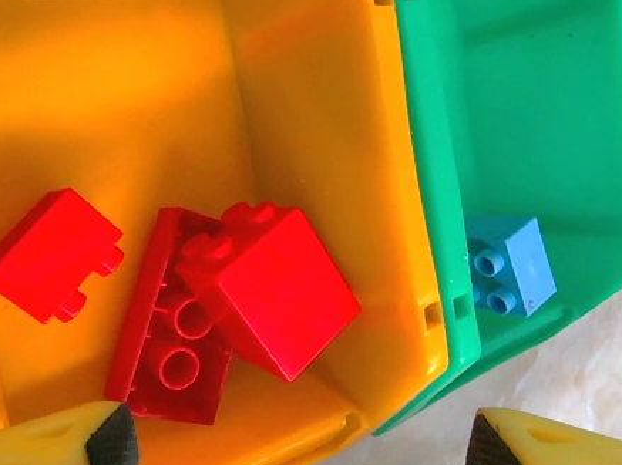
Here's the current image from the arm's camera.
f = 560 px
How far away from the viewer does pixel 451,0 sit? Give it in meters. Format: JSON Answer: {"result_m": 0.263}
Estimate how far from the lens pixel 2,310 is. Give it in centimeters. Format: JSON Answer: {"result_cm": 16.4}
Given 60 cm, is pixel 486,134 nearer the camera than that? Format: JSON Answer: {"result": true}
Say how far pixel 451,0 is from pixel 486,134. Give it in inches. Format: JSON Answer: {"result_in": 2.5}
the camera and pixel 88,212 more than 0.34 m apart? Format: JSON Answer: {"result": false}
